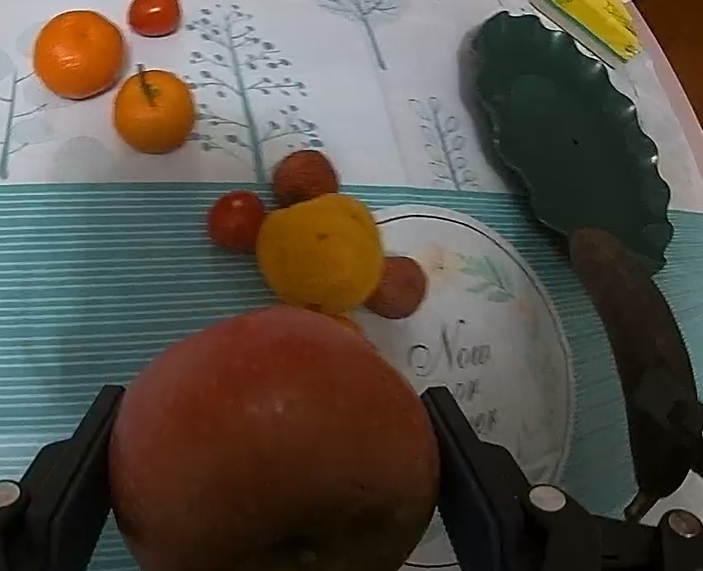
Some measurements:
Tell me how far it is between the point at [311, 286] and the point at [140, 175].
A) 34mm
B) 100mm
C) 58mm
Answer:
B
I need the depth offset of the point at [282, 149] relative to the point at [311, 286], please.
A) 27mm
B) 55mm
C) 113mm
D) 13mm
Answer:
B
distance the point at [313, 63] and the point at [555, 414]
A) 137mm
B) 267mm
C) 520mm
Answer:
B
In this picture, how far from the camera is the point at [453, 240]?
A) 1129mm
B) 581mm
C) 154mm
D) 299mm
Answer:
D
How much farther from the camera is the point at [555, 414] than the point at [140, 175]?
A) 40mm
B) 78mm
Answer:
B
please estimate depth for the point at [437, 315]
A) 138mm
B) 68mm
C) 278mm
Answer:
C
